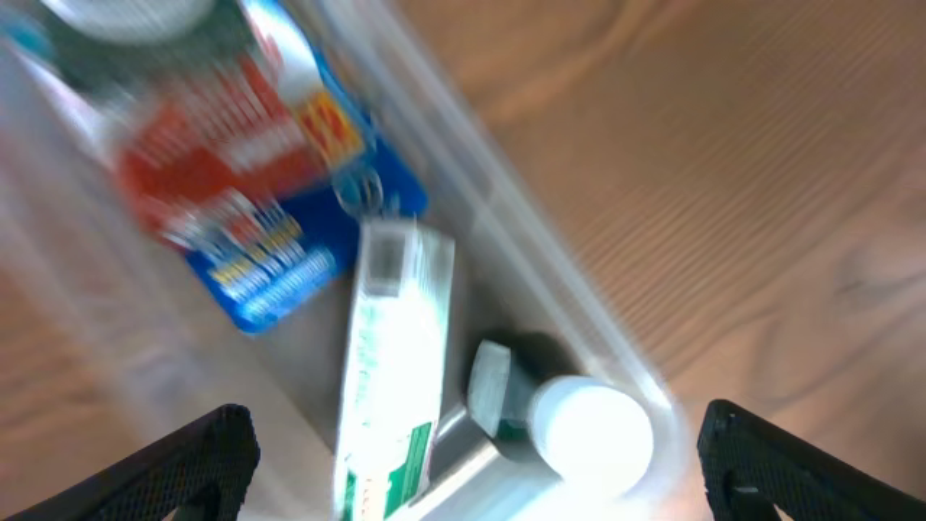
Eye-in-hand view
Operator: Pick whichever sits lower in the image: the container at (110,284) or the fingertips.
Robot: The fingertips.
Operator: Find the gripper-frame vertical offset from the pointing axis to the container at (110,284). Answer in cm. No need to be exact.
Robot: Down: 4 cm.
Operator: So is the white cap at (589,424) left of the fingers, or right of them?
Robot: Right.
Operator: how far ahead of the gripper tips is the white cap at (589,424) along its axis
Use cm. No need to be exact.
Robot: About 3 cm.
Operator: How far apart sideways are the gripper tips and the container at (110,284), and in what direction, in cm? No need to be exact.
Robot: Left: 17 cm.
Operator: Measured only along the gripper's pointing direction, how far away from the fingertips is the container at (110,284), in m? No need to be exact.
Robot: About 0.12 m.
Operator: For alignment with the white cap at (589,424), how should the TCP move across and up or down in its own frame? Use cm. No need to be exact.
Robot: Right: 4 cm and down: 3 cm.
